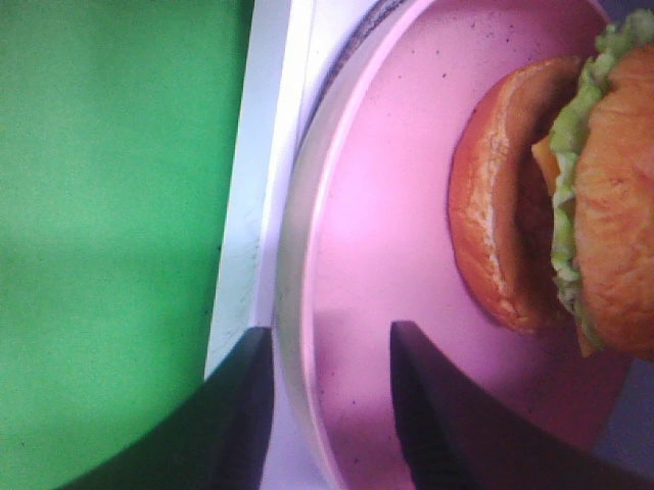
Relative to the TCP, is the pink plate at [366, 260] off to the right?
Yep.

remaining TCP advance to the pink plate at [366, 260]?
2.3 inches.

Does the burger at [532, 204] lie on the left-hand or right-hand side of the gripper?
Right.

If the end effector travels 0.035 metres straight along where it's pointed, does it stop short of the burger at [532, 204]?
Yep.

